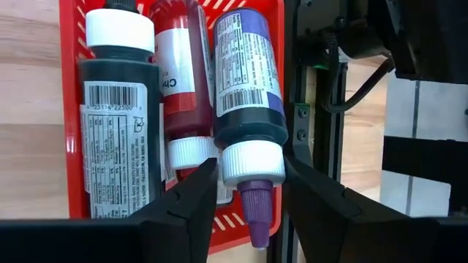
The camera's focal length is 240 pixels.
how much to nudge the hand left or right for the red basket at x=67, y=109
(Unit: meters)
0.079 m left.
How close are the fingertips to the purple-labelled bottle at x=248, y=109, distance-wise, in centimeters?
roughly 2.9 cm
